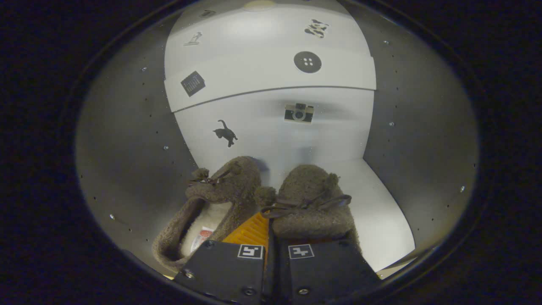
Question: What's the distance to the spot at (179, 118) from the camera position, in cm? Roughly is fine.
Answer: Approximately 20 centimeters

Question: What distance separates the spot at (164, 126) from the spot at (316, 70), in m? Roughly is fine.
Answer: Approximately 0.27 meters

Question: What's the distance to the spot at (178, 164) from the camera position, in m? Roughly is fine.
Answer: Approximately 0.21 meters

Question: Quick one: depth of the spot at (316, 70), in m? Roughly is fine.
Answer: Approximately 0.16 meters

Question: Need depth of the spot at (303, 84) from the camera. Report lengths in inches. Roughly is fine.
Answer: Approximately 7 inches

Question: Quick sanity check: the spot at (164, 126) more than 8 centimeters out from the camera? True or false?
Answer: True

